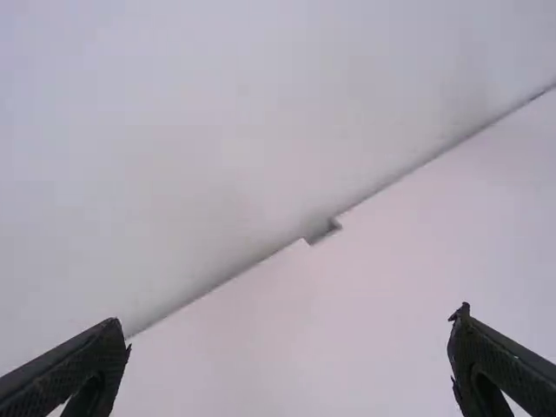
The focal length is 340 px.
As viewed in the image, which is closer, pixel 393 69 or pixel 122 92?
pixel 122 92

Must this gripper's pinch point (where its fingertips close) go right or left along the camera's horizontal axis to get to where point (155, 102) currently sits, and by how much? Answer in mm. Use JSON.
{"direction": "left", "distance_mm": 161}

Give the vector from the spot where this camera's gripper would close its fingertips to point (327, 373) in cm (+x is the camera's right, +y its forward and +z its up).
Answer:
(5.1, 31.1, -16.0)

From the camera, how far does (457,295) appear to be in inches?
16.99

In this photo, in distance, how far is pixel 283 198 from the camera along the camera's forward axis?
571 millimetres

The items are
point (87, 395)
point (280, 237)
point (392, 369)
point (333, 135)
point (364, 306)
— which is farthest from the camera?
point (280, 237)

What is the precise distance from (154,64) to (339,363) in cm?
42.1

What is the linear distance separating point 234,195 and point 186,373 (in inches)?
10.36

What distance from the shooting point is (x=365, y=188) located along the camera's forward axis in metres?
0.639

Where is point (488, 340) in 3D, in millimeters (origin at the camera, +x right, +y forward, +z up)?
(47, 77, -29)

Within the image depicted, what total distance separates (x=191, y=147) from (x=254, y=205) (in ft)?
0.465

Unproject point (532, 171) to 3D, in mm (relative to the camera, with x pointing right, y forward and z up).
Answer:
(408, 554, 66)

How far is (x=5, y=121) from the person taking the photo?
0.365m

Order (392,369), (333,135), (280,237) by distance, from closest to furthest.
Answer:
(392,369) < (333,135) < (280,237)

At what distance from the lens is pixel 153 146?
444 mm

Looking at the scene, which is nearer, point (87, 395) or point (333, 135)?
point (87, 395)

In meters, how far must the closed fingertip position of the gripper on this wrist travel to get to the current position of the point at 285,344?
0.383

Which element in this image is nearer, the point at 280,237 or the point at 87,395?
the point at 87,395

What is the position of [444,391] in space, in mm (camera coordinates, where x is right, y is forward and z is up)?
(169, 356, -191)

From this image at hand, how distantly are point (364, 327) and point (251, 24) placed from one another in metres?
0.410

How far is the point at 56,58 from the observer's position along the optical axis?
35.7cm

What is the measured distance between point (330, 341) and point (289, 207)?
9.27 inches

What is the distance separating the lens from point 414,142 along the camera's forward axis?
63.8cm

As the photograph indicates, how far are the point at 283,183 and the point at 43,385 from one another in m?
0.500

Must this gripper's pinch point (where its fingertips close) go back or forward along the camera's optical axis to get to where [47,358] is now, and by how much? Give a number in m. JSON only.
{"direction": "back", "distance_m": 0.025}

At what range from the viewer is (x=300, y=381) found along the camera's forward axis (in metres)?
0.407

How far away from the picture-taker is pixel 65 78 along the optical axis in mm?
369
